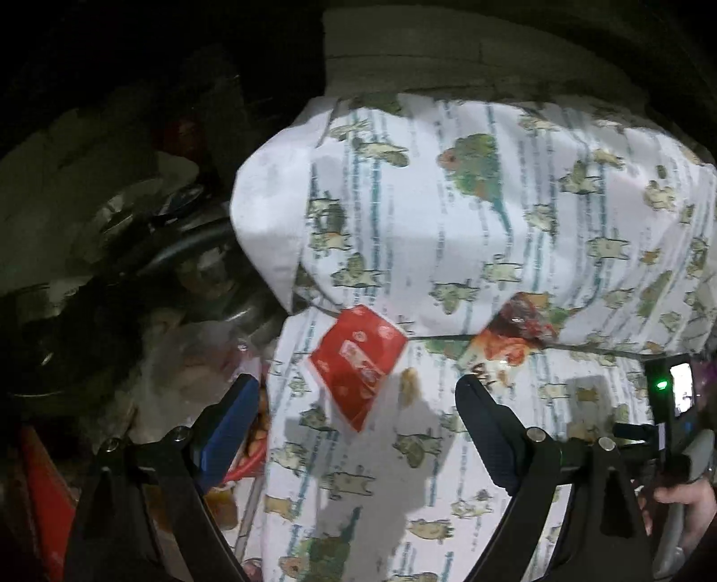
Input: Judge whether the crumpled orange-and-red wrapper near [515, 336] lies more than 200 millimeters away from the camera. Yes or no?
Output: Yes.
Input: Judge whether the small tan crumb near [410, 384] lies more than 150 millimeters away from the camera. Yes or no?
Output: Yes.
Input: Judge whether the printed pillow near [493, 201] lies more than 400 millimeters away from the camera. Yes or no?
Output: No.
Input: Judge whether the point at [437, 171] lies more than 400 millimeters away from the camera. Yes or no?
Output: No.
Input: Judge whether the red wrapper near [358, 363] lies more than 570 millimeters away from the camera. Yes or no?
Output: No.
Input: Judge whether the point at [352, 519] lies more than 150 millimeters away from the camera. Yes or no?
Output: Yes.
